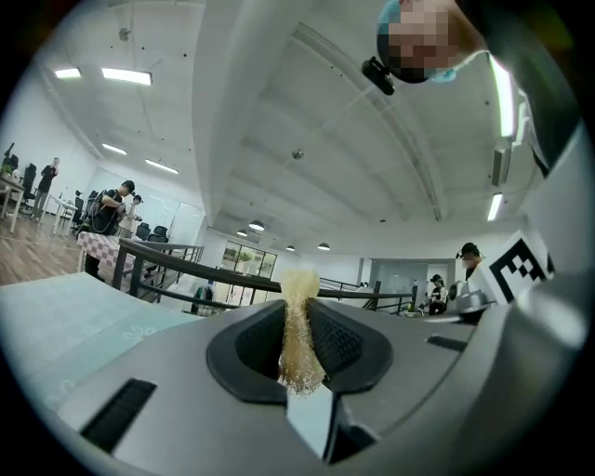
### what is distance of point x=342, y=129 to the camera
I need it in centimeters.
Approximately 206cm.

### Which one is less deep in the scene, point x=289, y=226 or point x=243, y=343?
Closer: point x=243, y=343

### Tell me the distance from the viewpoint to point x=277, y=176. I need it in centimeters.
The camera is 376cm from point x=277, y=176.

